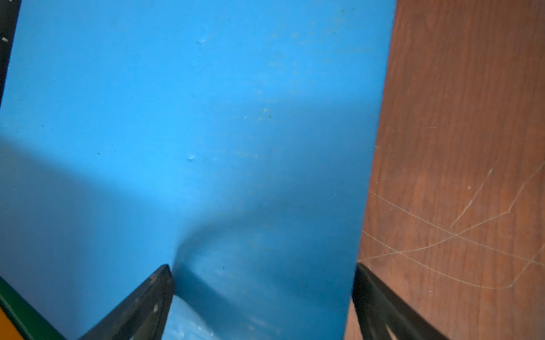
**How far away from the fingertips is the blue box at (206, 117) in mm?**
The distance separating the blue box at (206, 117) from the fingertips is 77 mm.

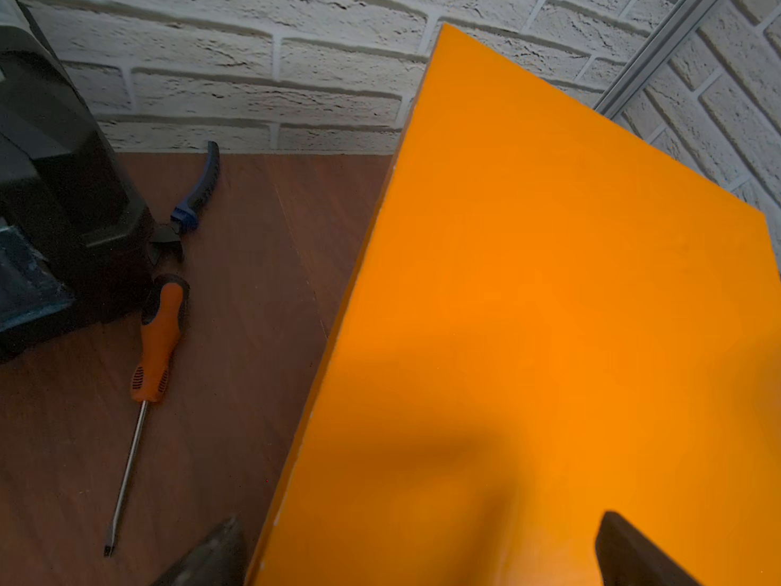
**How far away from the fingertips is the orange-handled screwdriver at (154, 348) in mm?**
The distance separating the orange-handled screwdriver at (154, 348) from the fingertips is 285 mm.

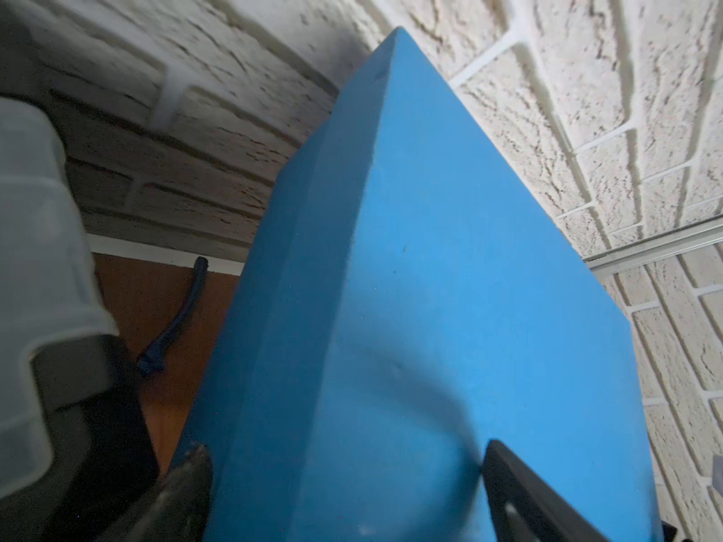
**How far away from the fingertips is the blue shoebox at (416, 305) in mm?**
The distance separating the blue shoebox at (416, 305) from the fingertips is 46 mm.

